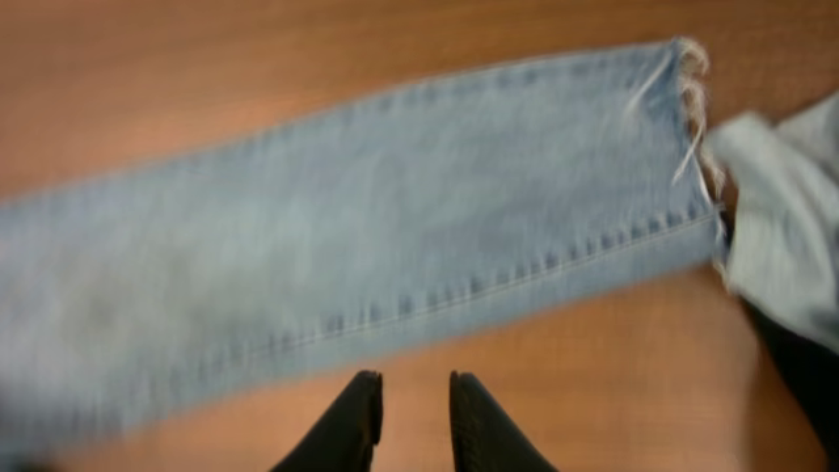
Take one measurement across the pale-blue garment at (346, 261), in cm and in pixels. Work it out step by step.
True size ≈ 16.2 cm
Edge pixels: (305, 118), (373, 356)
Size in pixels = √((373 - 305)² + (356 - 118)²) = 248 px
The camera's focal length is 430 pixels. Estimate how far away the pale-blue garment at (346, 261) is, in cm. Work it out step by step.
Distance from the camera = focal length · true size / size in pixels = 430 · 16.2 / 248 = 28.1 cm
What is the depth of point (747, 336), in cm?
22.9
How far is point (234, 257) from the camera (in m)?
0.294
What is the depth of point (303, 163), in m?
0.282
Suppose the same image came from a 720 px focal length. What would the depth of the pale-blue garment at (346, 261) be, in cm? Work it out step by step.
Distance from the camera = focal length · true size / size in pixels = 720 · 16.2 / 248 = 47.0 cm
